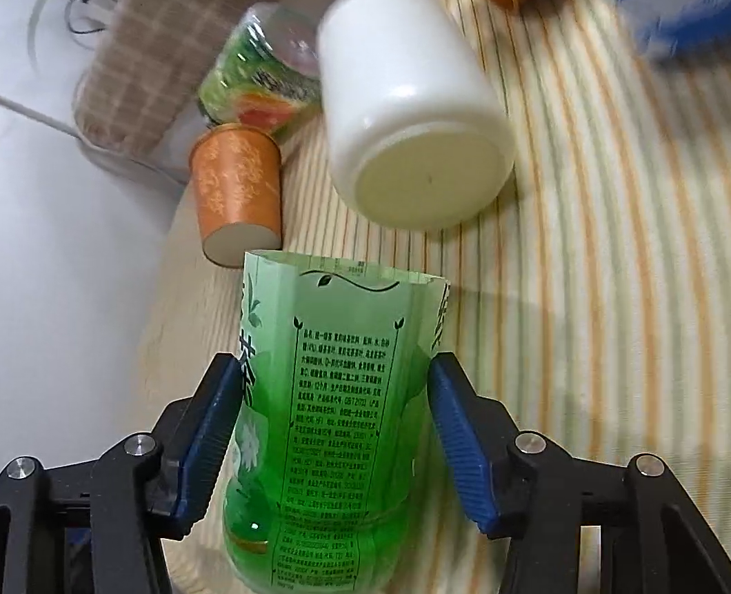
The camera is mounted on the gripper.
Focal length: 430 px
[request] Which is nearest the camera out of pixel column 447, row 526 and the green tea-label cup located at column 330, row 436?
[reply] the green tea-label cup located at column 330, row 436
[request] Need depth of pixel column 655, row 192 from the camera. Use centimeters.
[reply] 11.5 cm
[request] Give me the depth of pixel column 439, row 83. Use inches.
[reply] 4.8 in
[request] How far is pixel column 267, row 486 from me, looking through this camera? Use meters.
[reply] 0.109 m
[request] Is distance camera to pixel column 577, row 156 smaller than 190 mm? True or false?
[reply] true
